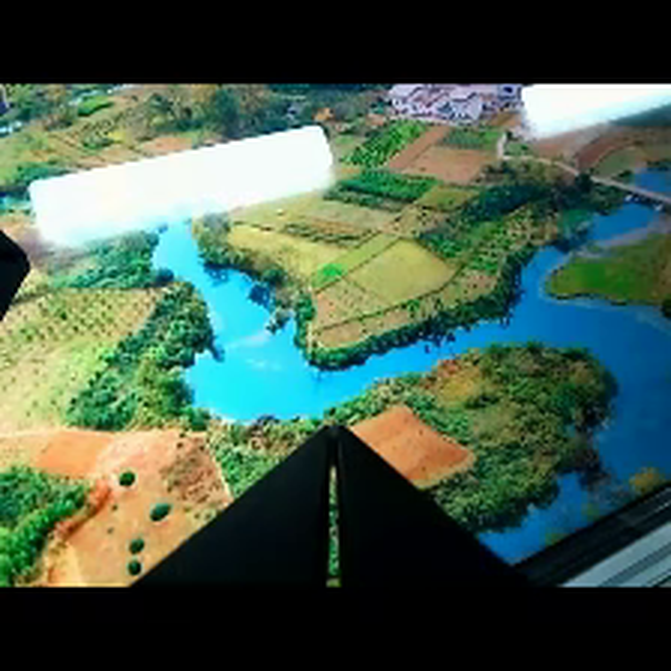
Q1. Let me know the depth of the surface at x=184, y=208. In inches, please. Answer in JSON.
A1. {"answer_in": 18.1}

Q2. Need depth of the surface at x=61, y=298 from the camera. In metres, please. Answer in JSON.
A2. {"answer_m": 0.429}

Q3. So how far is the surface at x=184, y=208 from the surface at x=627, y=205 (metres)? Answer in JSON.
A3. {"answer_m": 0.356}

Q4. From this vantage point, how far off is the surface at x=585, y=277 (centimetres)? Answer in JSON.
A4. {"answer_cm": 55.1}

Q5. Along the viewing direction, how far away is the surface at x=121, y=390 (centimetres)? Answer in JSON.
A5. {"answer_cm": 43.4}

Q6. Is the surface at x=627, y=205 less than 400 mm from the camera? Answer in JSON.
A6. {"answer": false}

